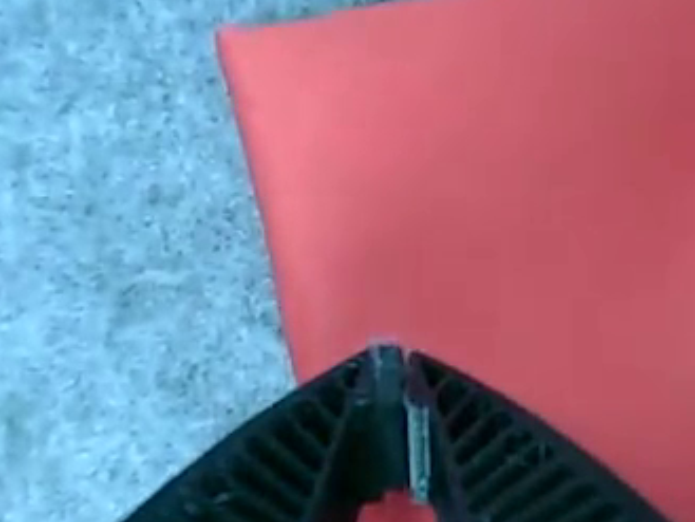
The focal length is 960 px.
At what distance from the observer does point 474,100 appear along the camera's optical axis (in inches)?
6.07

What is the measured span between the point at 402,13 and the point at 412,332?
0.052 metres

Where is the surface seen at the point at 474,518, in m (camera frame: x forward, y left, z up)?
(0.097, -0.013, -0.026)

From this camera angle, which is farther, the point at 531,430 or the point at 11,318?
the point at 11,318

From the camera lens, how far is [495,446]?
0.108 metres

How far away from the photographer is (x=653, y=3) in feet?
0.516

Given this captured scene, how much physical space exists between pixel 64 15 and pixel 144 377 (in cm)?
5.8

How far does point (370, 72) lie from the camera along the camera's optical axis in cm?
15.3

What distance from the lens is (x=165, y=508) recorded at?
0.101 m

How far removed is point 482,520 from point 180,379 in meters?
0.072

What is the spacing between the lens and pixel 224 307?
157 mm

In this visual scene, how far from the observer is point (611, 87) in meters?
0.156

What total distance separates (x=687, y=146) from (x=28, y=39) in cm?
10.8

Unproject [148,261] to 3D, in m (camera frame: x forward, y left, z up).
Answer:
(0.156, 0.031, 0.000)

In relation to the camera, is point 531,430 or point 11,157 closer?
point 531,430

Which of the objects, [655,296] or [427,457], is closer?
[427,457]

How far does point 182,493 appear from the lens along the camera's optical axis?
103 millimetres

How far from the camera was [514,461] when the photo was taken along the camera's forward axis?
10.5 centimetres

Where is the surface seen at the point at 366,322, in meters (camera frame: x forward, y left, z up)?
(0.153, -0.003, -0.010)

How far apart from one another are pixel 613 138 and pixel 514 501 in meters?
0.078

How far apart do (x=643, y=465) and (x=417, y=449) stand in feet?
0.187
